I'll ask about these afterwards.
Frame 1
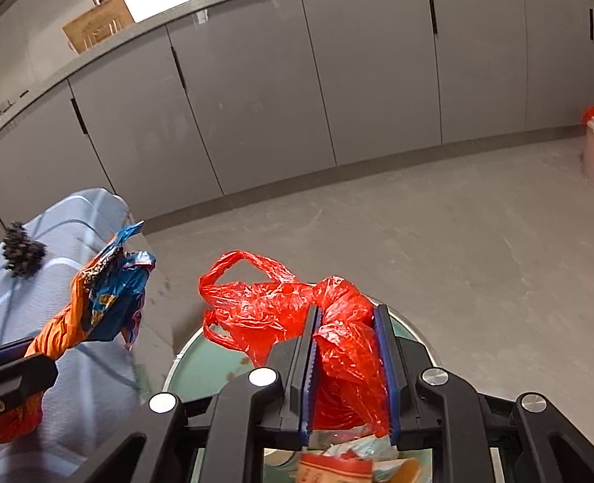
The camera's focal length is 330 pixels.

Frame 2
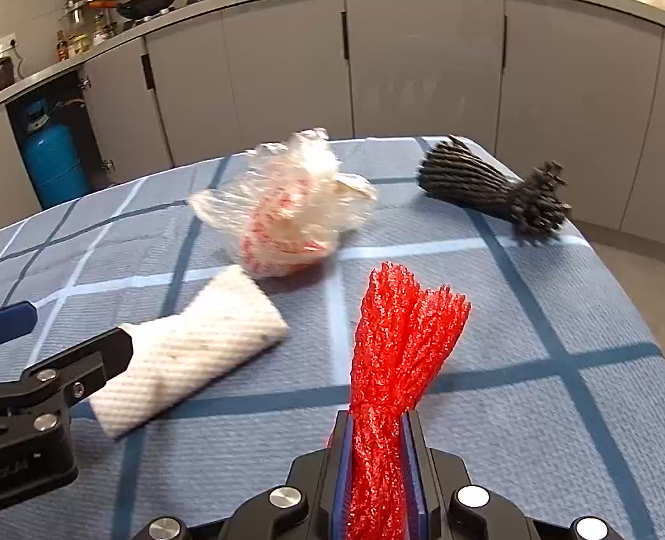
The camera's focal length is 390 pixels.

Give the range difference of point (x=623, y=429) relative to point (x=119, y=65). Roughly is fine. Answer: -116 centimeters
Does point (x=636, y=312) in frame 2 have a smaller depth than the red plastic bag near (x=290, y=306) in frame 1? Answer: no
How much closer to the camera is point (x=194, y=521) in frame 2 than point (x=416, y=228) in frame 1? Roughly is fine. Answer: 77 centimeters
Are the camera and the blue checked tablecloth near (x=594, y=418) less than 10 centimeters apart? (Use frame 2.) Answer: no
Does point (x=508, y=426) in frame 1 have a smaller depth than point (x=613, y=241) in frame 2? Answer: yes
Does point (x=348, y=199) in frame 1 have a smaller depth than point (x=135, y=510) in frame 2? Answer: no
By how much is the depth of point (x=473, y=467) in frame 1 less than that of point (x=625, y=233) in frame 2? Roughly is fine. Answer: 90 centimeters
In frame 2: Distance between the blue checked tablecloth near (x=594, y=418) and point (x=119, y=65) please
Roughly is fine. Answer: 178 centimeters
